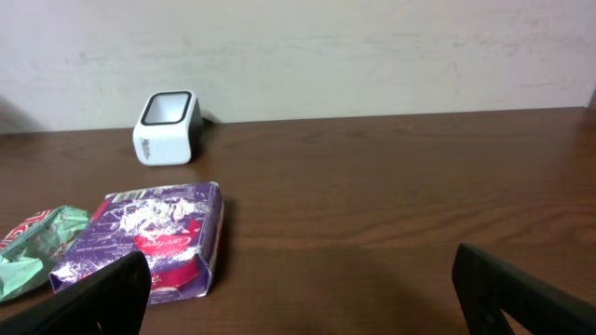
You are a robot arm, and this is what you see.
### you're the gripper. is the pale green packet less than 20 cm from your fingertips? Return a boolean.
false

